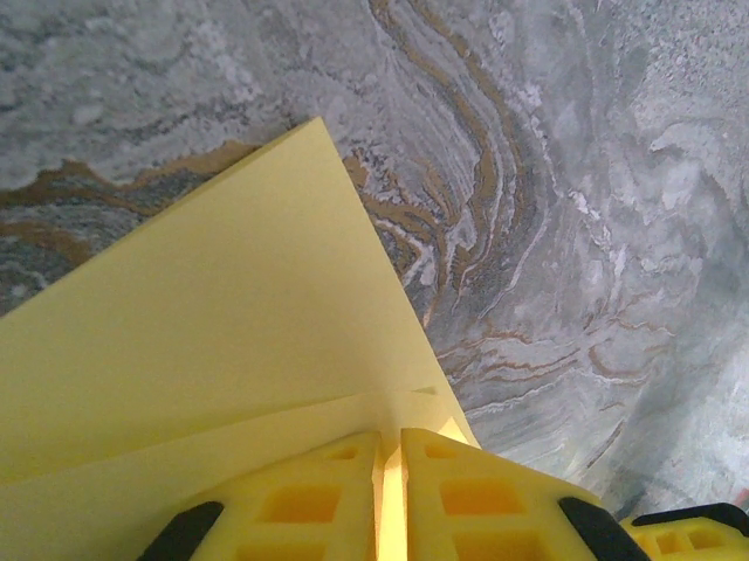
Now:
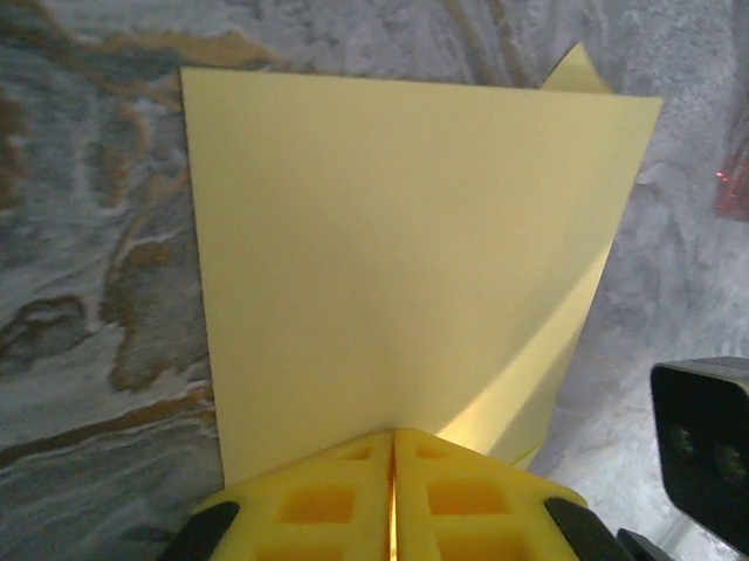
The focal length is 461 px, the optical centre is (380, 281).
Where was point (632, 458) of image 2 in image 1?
[708, 414]
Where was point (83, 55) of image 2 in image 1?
[124, 194]
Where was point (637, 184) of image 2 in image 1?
[652, 151]
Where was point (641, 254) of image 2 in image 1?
[673, 215]
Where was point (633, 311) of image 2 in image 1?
[675, 272]
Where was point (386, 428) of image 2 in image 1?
moved
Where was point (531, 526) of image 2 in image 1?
on the gripper
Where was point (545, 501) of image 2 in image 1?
on the gripper
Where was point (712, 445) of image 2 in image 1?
out of view
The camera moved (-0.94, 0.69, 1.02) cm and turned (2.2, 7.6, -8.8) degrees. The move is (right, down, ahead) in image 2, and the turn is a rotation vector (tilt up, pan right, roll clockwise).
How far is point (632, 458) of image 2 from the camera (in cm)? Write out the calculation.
Same point in image 1: (708, 414)
Lens distortion: small
Without the rotation = (708, 414) rotated by (-2.2, -7.6, 8.8) degrees = (604, 464)
Disparity in x = 604 - 632 = -28 px
Pixels from centre = 604 - 380 = 224 px
Depth = (focal length × move right - pixels from centre × move ahead) / disparity = (461 × (-0.94) - 224 × 1.02) / (-28) = (-433.34 - 228.48) / (-28) = -661.82 / (-28) = 23.6 cm
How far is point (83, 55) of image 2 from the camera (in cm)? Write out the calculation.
Same point in image 1: (124, 194)
Lens distortion: small
Without the rotation = (124, 194) rotated by (-2.2, -7.6, 8.8) degrees = (57, 160)
Disparity in y = 160 - 55 = 105 px
Pixels from centre = 160 - 281 = -121 px
Depth = (focal length × move down - pixels from centre × move ahead) / disparity = (461 × 0.69 - (-121) × 1.02) / 105 = (318.09 - (-123.42)) / 105 = 441.51 / 105 = 4.2 cm
